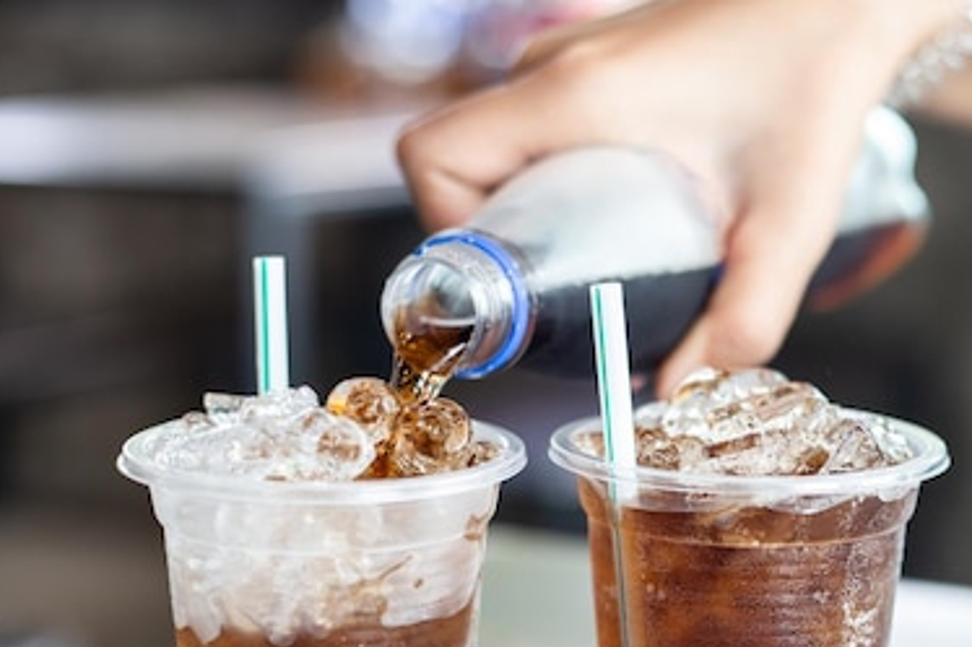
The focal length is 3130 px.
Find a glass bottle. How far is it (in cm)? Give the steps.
Location: (619, 242)
Edge pixels: (385, 310), (921, 190)
Span in pixels = sqrt((921 - 385)^2 + (310 - 190)^2) = 549 px
Real span ≈ 14.5 cm
Depth = focal length * real span / span in pixels = 3130 * 14.5 / 549 = 82.7 cm
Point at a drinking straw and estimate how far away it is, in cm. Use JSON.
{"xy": [622, 492], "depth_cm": 72.5}
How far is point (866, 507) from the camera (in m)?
0.73
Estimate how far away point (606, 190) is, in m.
0.84
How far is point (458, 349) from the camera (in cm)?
78.1
